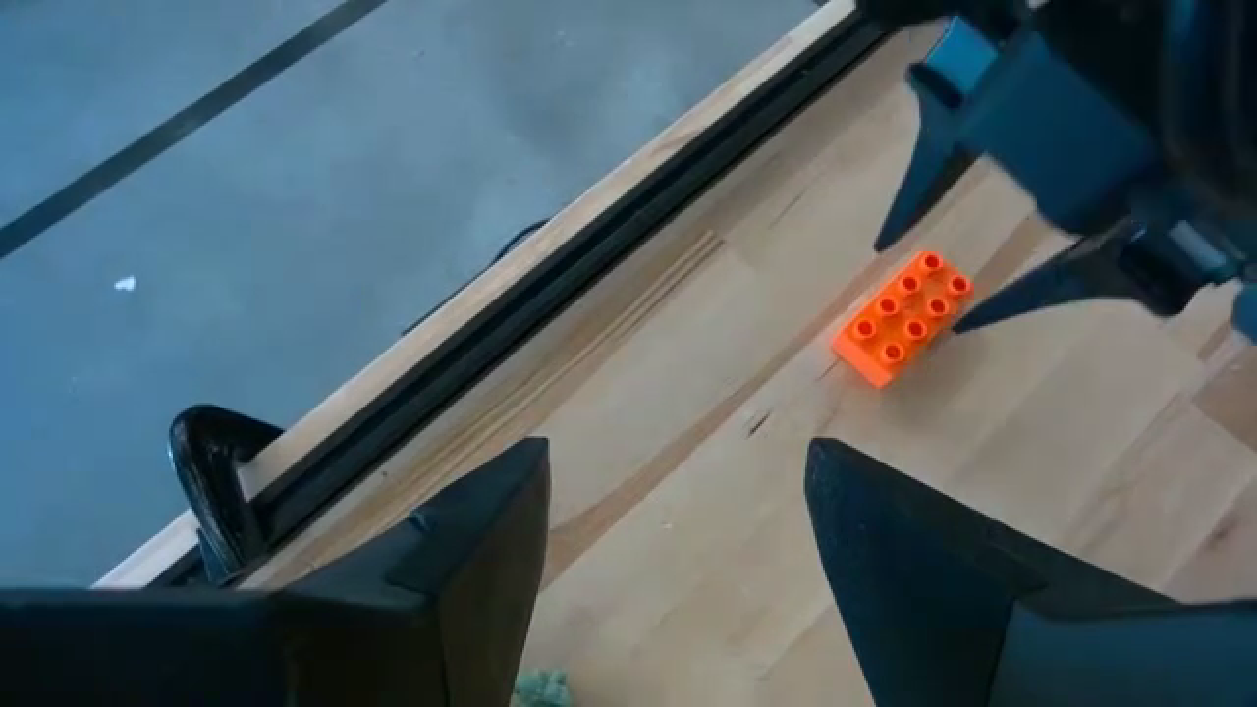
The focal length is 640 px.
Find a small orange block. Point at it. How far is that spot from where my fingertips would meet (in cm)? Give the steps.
Where the fingertips would meet: at (691, 470), depth ≈ 11.0 cm
Small orange block: at (910, 311), depth ≈ 29.5 cm
Forward = object depth − fingertip depth = 29.5 − 11.0 = 18.5 cm
Right of the fingertips ≈ 11.9 cm
Down from the fingertips ≈ -4.1 cm
Distance = √(forward² + right² + down²) = √(18.5² + 11.9² + (-4.1)²) = 22.4 cm
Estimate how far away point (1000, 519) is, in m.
0.280
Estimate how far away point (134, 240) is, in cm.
137.8
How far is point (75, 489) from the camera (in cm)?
121.9
